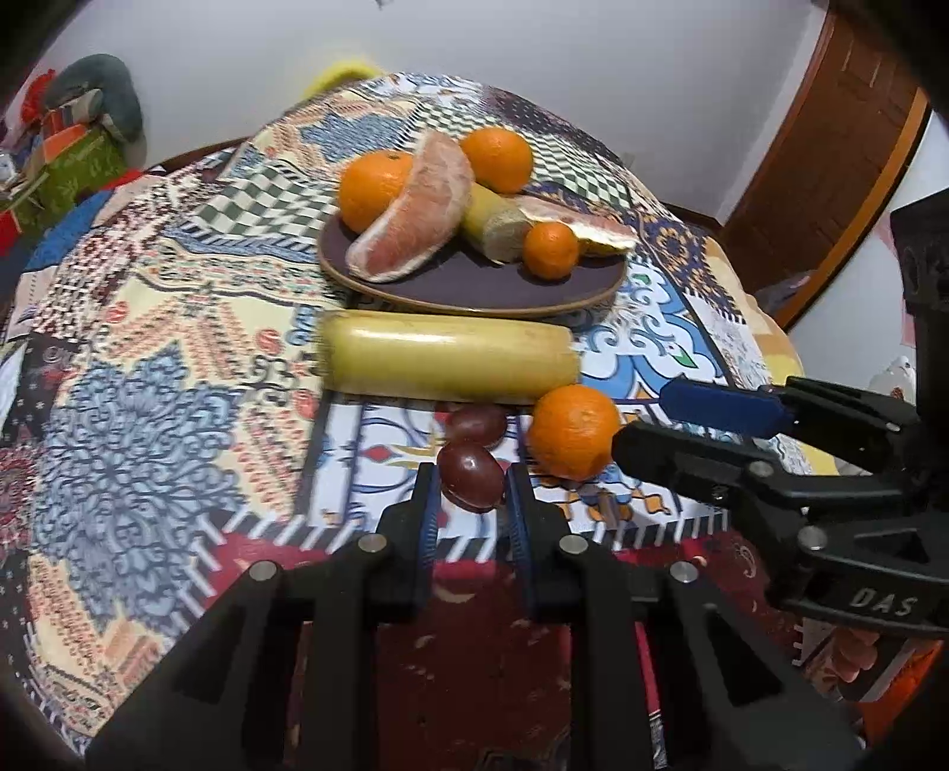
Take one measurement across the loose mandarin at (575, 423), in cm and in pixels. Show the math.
True size ≈ 3.6 cm
Opposite edges: (559, 478), (586, 386)
Size in the image = √((586 − 559)² + (478 − 386)²) = 96 px
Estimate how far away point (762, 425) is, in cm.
10.9
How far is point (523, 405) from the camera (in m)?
0.151
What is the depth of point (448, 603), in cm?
10.2
